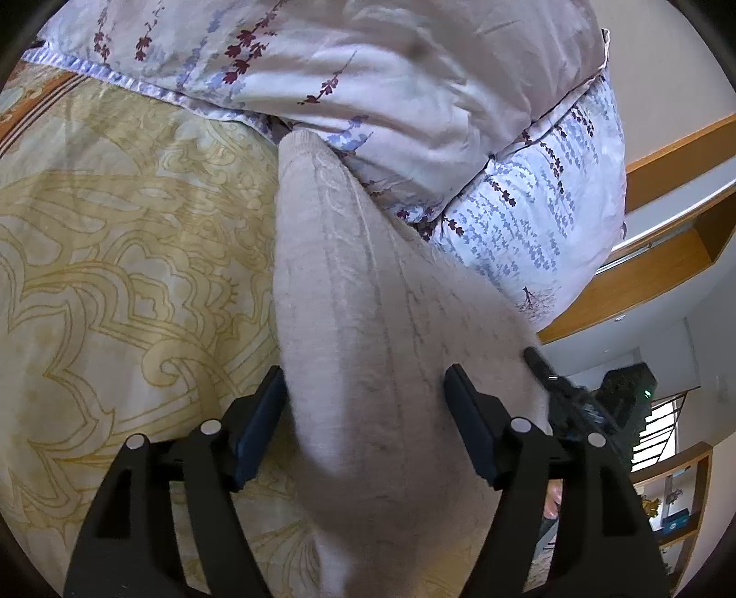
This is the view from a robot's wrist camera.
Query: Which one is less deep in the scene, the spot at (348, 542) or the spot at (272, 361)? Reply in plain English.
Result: Of the two, the spot at (348, 542) and the spot at (272, 361), the one nearest the camera is the spot at (348, 542).
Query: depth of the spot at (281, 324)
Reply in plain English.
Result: The camera's distance to the spot at (281, 324) comes out to 107 mm.
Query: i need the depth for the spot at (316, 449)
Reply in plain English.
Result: Relative to the camera, the spot at (316, 449) sits at a depth of 83 mm.
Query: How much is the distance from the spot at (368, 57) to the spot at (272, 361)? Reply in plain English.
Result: The distance separating the spot at (368, 57) and the spot at (272, 361) is roughly 182 mm.
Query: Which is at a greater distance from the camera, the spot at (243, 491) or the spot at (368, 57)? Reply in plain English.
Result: Of the spot at (243, 491) and the spot at (368, 57), the one with the larger depth is the spot at (368, 57).
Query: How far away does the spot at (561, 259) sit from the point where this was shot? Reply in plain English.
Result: The spot at (561, 259) appears at a camera distance of 316 mm.
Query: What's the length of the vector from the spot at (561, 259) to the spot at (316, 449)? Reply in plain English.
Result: The actual distance between the spot at (561, 259) and the spot at (316, 449) is close to 380 mm.
